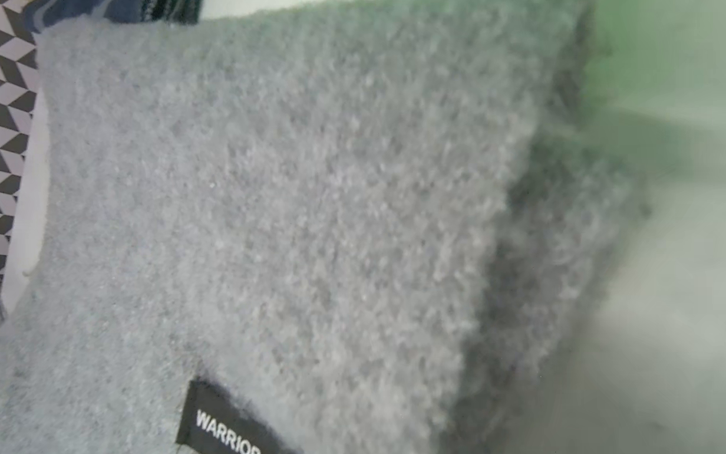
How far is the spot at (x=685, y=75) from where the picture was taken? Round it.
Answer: Approximately 8 centimeters.
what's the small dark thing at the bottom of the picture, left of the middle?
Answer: a fabric label
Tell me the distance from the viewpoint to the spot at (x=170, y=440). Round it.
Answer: Its depth is about 12 centimeters.
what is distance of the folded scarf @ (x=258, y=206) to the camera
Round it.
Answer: I'd estimate 9 centimeters.
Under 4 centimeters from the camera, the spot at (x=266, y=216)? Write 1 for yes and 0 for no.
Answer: 0
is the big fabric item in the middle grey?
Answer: yes, it's grey.
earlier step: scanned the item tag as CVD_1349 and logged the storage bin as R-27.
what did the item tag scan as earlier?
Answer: the item tag scanned as CVD_1349.
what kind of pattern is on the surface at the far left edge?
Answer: it has a geometric pattern of grey, white and dark shapes.
